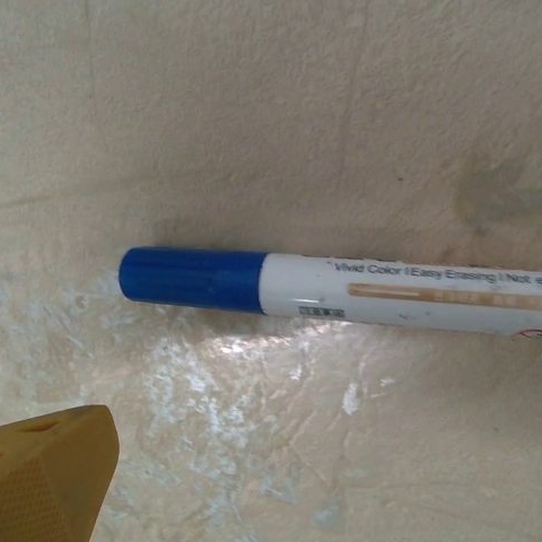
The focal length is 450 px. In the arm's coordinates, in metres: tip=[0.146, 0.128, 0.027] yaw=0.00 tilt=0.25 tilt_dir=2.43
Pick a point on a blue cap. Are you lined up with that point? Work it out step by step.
Blue cap: at (195, 279)
Where the gripper would land: (354, 383)
Offset right in the image ≈ -0.032 m
Offset up in the image ≈ 0.030 m
Image right, in the arm's axes = (cos(yaw), sin(yaw)) = (cos(0.00), sin(0.00)) = (1.000, 0.000)
Image up, in the arm's axes = (-sin(yaw), cos(yaw)) = (0.000, 1.000)
Move = offset right × image right + offset up × image up = -0.032 × (1.000, 0.000) + 0.030 × (0.000, 1.000) = (-0.032, 0.030) m
New position = tip + move = (0.146, 0.128) + (-0.032, 0.030) = (0.114, 0.158) m
Length of the move = √((-0.032)² + 0.030²) = 0.044 m
Lined up (within 0.02 m)? 0.044 ≥ 0.02, so no
